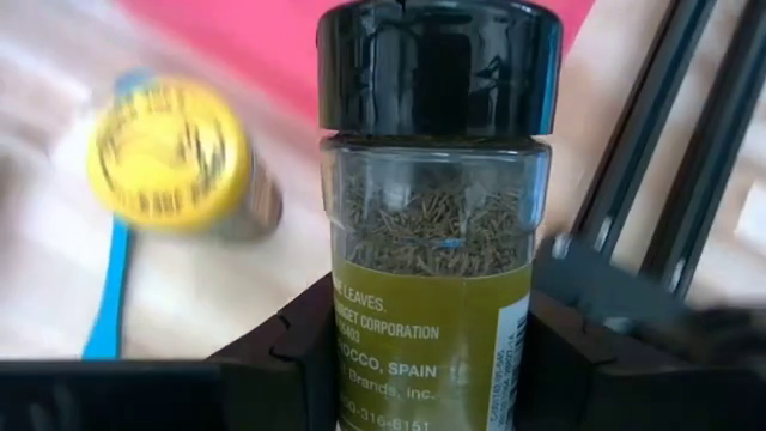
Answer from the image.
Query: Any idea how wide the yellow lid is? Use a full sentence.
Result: From the image, the width of the yellow lid is estimated at 46 millimetres.
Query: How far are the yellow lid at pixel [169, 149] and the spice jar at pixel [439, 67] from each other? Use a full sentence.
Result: distance from the yellow lid at pixel [169, 149] to the spice jar at pixel [439, 67] is roughly 95 millimetres
